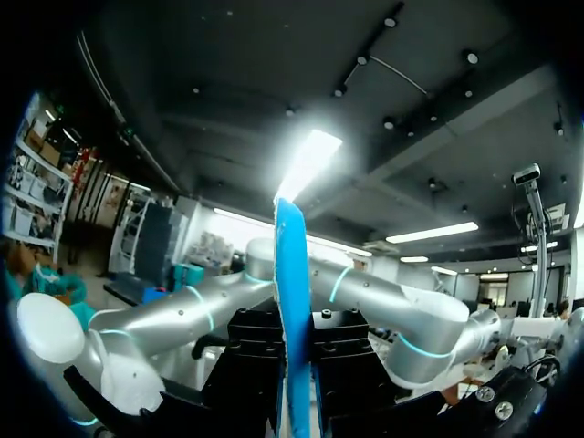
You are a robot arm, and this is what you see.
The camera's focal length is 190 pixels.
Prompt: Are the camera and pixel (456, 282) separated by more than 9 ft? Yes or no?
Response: Yes

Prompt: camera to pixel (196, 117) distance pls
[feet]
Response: 7.5

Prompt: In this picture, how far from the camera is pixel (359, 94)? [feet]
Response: 5.1

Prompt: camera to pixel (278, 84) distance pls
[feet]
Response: 5.5

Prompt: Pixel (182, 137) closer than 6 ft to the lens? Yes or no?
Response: No

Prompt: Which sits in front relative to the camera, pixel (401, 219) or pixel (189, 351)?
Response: pixel (189, 351)

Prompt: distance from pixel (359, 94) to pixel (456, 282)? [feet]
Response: 18.6

